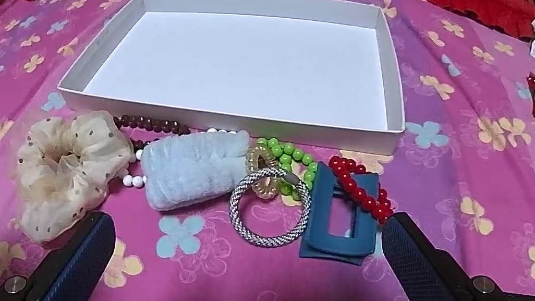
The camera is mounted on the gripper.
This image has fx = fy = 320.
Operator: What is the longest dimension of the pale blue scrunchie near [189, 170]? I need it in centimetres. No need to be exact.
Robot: Approximately 7 centimetres.
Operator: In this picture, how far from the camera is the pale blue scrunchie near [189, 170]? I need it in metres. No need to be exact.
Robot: Approximately 0.21 metres.
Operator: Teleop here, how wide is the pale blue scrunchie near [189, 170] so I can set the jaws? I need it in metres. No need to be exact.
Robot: Approximately 0.05 metres.
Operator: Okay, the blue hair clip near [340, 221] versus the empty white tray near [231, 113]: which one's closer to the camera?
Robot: The blue hair clip.
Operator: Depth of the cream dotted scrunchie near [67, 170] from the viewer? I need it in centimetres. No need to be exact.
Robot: Approximately 23 centimetres.
